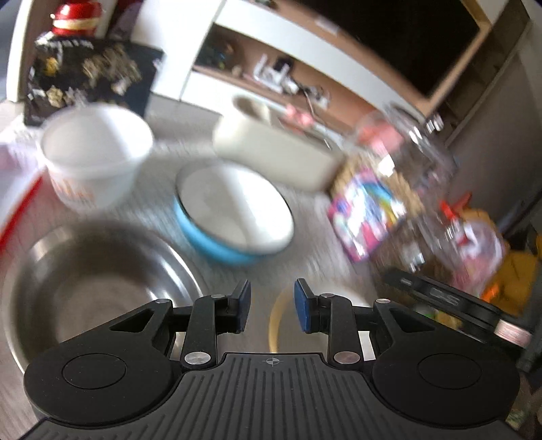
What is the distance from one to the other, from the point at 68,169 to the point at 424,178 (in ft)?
1.895

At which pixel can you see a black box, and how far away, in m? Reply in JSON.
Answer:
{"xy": [91, 78], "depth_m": 0.259}

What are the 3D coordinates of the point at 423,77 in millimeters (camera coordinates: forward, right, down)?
(1516, 1218, -1175)

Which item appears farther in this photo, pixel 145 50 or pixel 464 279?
pixel 464 279

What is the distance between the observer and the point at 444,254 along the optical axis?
34.1cm

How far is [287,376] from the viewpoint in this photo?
5.3 cm

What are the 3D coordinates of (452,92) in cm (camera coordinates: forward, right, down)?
(159.8, 159.2, -116.0)

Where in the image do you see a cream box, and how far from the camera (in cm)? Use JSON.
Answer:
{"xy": [271, 149], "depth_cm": 42.7}

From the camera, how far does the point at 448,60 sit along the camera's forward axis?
1.363 meters

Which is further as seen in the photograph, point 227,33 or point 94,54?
point 227,33

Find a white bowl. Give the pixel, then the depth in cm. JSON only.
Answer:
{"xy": [97, 155], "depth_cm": 28.9}

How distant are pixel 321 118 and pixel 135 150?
1679 mm

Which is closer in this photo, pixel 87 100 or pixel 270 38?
pixel 87 100

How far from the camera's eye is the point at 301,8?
1.187m

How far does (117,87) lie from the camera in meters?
0.294

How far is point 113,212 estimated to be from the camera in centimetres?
26.7

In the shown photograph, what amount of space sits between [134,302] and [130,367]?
0.187 meters

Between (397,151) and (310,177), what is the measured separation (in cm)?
19.4

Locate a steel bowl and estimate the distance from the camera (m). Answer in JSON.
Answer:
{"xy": [91, 287], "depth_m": 0.188}

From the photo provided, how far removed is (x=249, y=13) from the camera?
1.073 m

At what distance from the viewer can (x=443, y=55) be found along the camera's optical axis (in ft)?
4.400

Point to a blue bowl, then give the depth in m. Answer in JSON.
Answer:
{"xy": [234, 216], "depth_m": 0.364}
